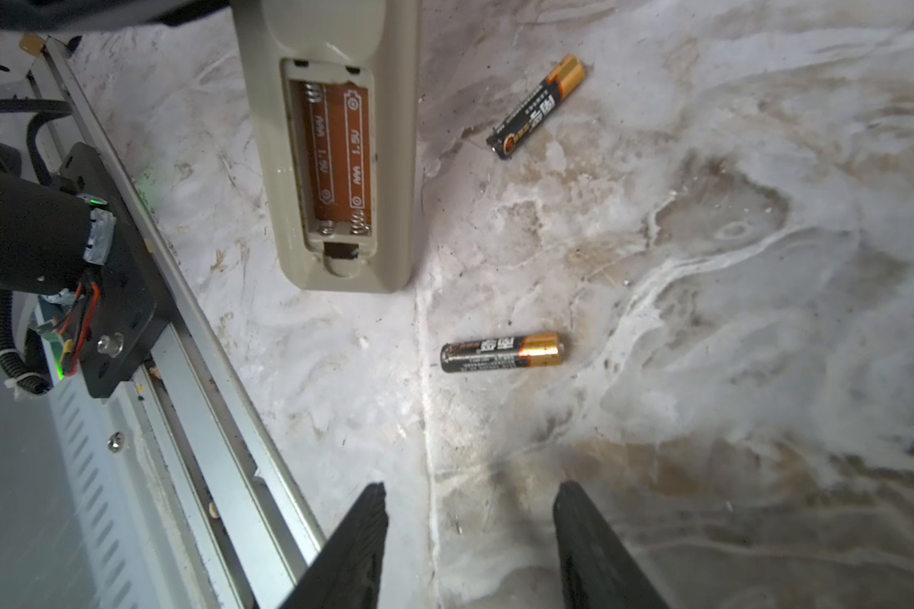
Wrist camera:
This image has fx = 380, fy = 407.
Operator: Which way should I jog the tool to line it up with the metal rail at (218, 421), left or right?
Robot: left
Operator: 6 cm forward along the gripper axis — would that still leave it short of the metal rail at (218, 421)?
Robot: yes
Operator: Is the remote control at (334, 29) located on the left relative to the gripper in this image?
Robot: yes
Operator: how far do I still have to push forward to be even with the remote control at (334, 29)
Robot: 5.2 cm
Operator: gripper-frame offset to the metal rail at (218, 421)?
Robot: 12.6 cm left, 5.4 cm down, 8.1 cm forward
